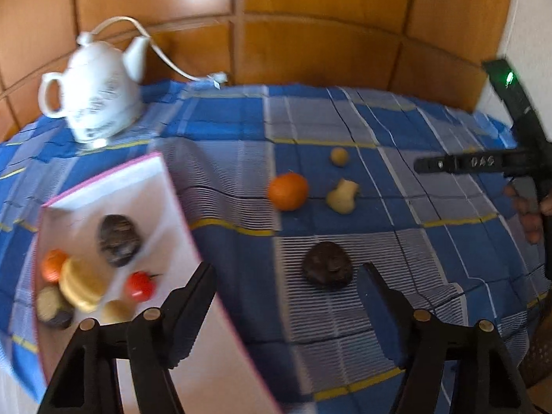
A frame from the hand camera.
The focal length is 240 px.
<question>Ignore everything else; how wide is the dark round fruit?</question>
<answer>41 millimetres</answer>
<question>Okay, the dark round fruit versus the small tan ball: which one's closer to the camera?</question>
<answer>The dark round fruit</answer>
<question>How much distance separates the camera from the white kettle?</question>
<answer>261 millimetres</answer>
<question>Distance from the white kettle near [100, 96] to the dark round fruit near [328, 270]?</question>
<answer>393 millimetres</answer>
